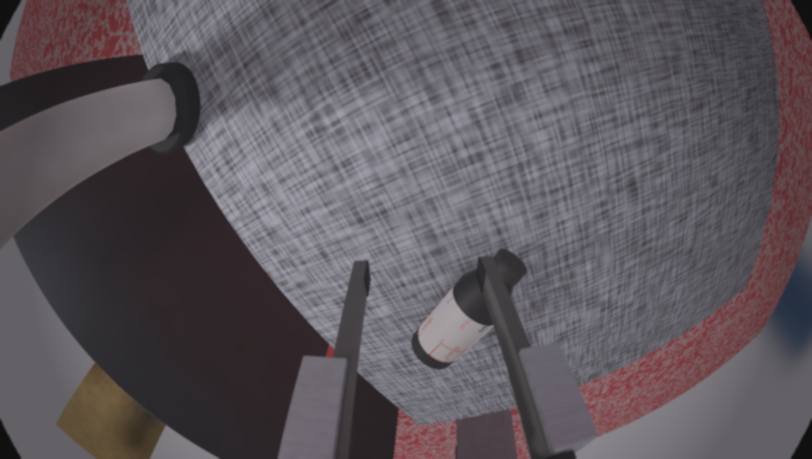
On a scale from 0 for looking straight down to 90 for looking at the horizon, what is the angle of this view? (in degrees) 30
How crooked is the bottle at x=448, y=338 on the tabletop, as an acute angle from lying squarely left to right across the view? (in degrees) 63
